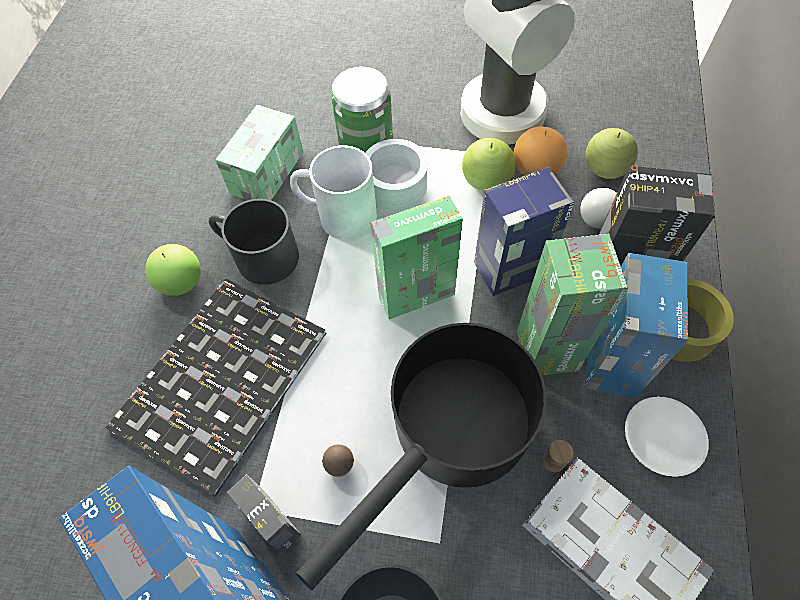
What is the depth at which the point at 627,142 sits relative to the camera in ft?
2.867

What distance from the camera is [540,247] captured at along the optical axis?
2.517 ft

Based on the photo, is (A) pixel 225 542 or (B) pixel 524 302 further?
(B) pixel 524 302

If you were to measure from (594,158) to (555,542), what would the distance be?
537 millimetres

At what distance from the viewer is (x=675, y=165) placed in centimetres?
93.6

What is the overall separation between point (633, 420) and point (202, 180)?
706 mm

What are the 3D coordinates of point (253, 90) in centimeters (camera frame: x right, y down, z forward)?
(-25.0, -35.7, 103.9)

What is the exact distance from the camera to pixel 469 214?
90.0 cm

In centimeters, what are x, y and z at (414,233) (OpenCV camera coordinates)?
(1.6, -7.4, 67.4)

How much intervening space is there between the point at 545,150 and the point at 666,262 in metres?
0.287

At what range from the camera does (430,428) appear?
0.741m

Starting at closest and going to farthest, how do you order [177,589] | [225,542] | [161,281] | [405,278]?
1. [177,589]
2. [225,542]
3. [405,278]
4. [161,281]

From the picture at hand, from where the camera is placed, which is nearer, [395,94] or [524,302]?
[524,302]

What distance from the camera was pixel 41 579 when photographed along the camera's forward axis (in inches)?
26.57

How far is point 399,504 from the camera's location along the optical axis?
703 mm

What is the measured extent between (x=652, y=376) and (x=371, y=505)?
351mm

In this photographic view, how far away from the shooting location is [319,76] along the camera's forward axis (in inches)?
41.40

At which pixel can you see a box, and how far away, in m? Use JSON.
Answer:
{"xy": [659, 212], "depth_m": 0.699}
